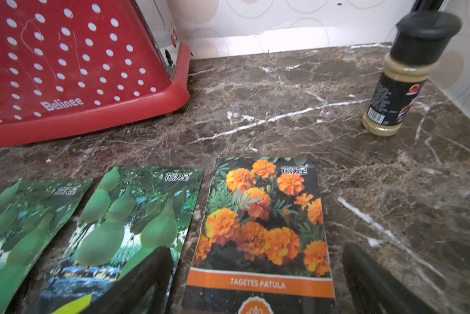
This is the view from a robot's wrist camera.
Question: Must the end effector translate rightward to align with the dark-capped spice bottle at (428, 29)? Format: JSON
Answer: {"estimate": true}

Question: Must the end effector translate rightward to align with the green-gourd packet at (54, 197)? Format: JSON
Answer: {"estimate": false}

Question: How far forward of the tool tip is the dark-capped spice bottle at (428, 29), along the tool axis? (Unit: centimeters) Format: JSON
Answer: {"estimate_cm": 9.8}

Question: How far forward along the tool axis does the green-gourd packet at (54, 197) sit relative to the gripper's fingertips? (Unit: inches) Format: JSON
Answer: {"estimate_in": 3.7}

